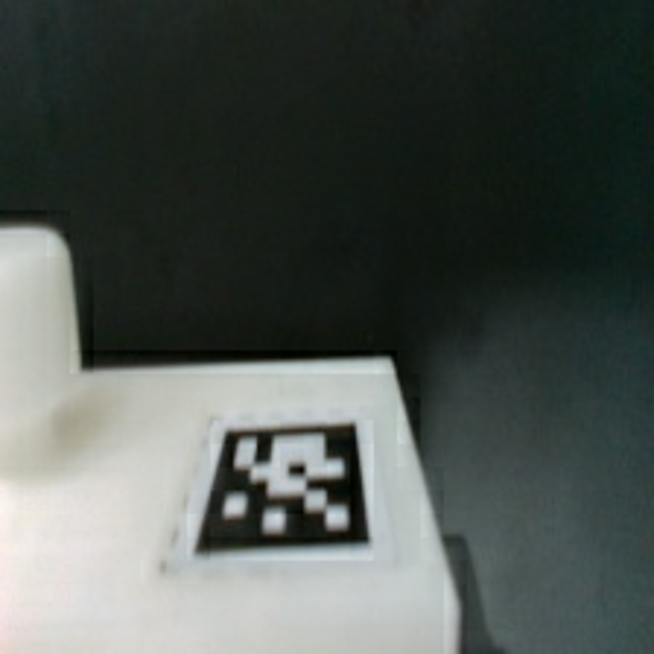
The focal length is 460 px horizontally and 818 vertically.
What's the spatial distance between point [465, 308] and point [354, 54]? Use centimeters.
3.6 centimeters.
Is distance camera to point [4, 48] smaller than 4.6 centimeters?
Nope.
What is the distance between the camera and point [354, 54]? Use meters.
0.085 meters.
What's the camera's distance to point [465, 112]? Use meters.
0.087 meters.
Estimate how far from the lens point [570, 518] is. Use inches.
4.0 inches.
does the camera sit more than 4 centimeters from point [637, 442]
Yep.
